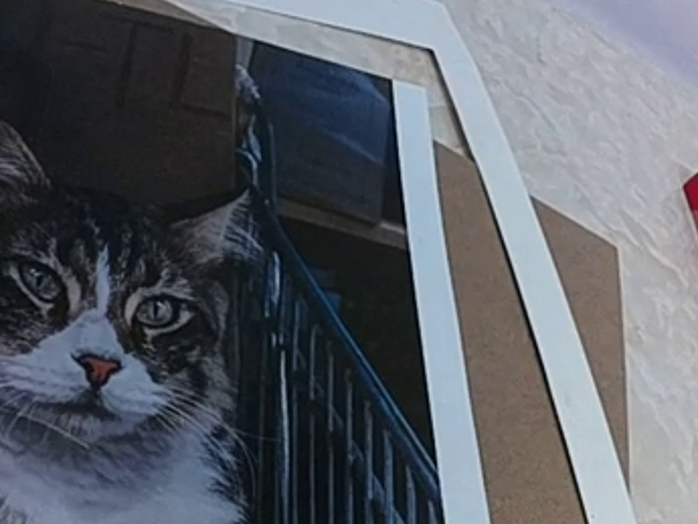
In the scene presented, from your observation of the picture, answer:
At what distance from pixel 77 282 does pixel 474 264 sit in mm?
146

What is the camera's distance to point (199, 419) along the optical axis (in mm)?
186

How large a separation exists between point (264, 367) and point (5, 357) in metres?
0.07

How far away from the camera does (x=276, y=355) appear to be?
0.682 feet

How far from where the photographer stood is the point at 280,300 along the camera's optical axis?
0.716ft

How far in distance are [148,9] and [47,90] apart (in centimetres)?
6.3

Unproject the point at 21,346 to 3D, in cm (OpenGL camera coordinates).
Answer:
(-8.5, -2.2, -17.2)

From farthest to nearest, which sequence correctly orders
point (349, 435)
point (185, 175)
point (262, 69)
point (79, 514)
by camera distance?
1. point (262, 69)
2. point (185, 175)
3. point (349, 435)
4. point (79, 514)

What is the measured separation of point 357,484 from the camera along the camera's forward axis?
197 mm

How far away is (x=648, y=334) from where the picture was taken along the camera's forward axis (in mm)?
307

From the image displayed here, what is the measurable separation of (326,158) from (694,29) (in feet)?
1.29

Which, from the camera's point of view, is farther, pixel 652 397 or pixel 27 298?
pixel 652 397

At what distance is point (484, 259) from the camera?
0.27 meters

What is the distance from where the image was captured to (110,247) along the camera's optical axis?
0.20 metres

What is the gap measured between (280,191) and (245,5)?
0.340 ft

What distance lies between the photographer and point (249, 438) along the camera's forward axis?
18.9 centimetres

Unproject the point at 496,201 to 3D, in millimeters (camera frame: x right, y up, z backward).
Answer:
(62, 26, -295)

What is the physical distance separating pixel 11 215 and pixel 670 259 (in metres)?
0.31

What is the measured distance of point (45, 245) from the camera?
19.0cm

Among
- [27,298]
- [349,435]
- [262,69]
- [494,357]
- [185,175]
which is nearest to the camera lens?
[27,298]

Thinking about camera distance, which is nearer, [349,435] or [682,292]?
[349,435]

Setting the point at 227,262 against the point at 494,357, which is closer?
the point at 227,262

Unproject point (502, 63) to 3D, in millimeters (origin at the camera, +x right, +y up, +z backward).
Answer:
(83, 108, -371)
